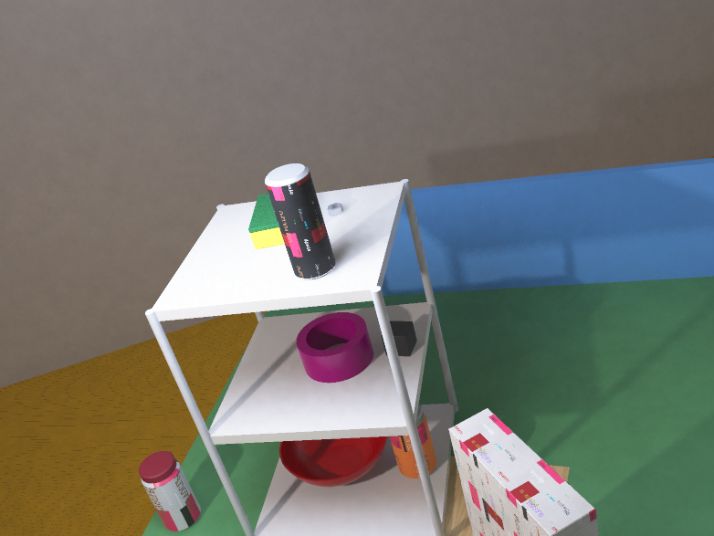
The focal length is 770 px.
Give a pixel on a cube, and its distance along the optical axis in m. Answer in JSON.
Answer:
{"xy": [403, 337], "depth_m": 1.089}

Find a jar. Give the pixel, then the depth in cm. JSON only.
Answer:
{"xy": [169, 490], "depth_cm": 118.7}

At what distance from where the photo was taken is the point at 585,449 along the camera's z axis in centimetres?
118.4

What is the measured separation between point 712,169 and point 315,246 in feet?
2.734

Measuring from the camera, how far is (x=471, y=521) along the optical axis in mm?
950

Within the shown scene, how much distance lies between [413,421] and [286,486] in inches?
14.37

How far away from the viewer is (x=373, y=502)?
1171 millimetres

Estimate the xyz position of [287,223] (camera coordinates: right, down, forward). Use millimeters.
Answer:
(-81, -52, 886)

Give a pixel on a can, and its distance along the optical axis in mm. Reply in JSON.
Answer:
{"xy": [300, 221], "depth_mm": 882}

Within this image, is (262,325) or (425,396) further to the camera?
(425,396)

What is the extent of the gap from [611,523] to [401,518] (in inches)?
11.66

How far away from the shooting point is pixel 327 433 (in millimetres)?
1016

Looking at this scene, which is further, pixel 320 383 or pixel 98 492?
pixel 98 492

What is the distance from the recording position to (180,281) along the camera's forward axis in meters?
1.002

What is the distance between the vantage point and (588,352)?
1.373 metres

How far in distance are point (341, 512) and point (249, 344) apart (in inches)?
11.70

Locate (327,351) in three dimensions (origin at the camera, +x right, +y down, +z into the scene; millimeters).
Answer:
(-42, 117, 1082)

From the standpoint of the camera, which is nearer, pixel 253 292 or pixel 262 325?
pixel 253 292

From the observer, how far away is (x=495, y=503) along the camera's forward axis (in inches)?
32.87

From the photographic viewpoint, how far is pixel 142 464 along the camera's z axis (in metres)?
1.200
